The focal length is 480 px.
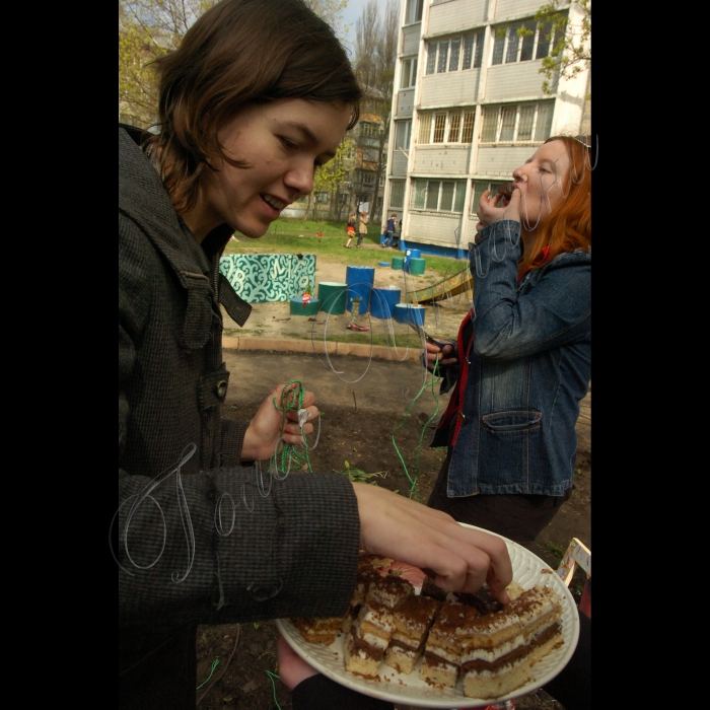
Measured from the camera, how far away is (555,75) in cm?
1838

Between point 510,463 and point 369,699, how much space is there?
1.17 meters

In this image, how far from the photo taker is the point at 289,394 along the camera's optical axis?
59.3 inches

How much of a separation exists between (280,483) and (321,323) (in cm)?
814

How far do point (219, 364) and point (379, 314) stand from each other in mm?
6704

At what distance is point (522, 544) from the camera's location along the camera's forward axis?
86.2 inches

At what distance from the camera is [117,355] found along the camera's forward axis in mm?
735

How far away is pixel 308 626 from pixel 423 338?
1647mm

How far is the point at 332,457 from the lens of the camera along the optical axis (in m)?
4.97

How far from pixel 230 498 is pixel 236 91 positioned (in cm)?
85

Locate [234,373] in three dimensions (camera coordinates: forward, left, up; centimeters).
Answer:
(668, 168, -26)

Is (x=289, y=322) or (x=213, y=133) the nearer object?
(x=213, y=133)

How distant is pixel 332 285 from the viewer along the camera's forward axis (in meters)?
9.05

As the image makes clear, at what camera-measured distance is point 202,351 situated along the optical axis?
115 centimetres

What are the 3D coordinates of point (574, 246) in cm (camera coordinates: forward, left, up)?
(195, -89, 44)

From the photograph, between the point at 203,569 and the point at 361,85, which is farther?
the point at 361,85

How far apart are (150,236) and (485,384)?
152 centimetres

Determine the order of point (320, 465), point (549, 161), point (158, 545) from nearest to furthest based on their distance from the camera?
1. point (158, 545)
2. point (549, 161)
3. point (320, 465)

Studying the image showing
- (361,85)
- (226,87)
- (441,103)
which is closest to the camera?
(226,87)

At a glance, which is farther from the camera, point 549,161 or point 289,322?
point 289,322

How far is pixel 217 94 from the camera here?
1064mm

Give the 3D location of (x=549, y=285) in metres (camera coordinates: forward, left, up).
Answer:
(1.92, -0.78, 0.28)

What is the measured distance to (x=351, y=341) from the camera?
299 inches
